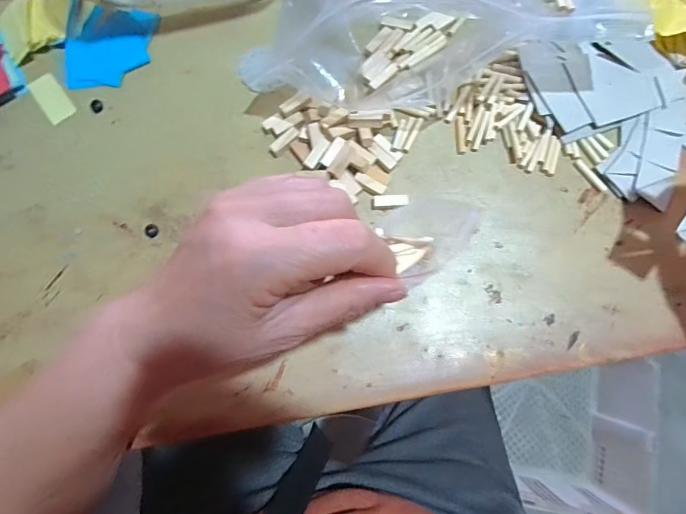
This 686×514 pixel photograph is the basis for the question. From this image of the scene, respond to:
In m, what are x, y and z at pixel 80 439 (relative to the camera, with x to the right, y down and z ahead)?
(-0.122, 0.084, 0.197)

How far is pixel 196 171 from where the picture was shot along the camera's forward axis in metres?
0.317

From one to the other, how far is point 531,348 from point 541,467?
2.759ft

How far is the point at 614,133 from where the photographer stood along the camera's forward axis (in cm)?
32.4

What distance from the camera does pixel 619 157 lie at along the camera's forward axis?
316mm

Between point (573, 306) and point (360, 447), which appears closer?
point (573, 306)

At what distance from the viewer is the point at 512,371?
11.29 inches

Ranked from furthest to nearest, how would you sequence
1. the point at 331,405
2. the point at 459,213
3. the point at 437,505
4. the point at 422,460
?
the point at 422,460 → the point at 437,505 → the point at 459,213 → the point at 331,405

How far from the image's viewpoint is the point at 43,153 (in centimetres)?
32.2

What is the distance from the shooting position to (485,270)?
11.92 inches

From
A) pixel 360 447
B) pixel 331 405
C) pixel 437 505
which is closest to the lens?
pixel 331 405

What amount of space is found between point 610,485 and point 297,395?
0.988 m

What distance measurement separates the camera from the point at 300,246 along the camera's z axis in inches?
6.37

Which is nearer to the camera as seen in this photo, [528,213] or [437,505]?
[528,213]

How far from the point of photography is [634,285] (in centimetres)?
30.0

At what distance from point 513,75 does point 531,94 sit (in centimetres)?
2.1

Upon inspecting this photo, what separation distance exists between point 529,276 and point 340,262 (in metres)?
0.193

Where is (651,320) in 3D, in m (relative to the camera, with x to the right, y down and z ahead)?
(0.217, 0.045, 0.293)

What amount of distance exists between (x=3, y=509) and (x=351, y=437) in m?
0.392

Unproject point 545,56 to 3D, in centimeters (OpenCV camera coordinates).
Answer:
(15.8, -15.7, 32.1)

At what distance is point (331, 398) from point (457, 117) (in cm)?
23.0

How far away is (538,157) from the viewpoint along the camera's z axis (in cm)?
31.5

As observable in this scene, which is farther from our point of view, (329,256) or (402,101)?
(402,101)
